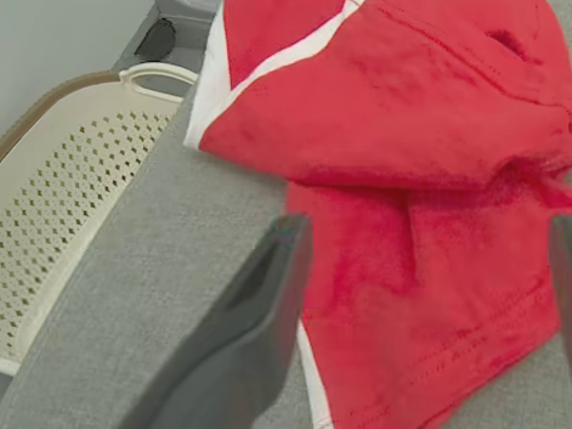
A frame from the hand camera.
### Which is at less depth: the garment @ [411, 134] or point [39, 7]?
garment @ [411, 134]

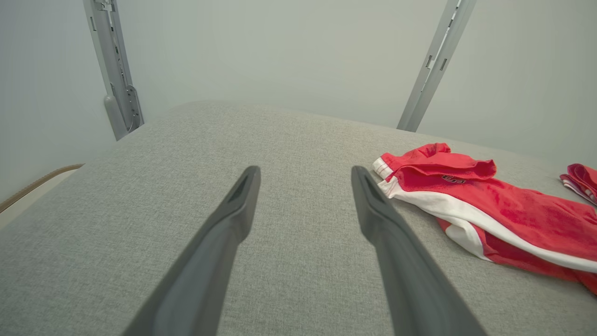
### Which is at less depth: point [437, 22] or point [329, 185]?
point [329, 185]

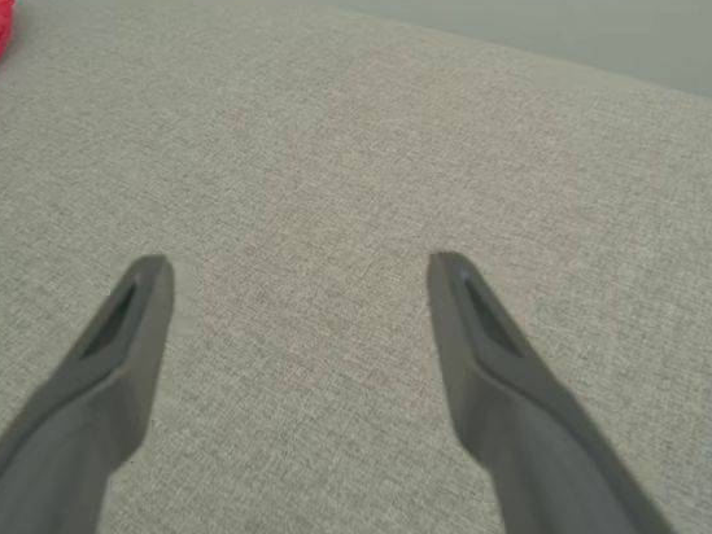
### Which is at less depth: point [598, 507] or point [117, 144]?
point [598, 507]

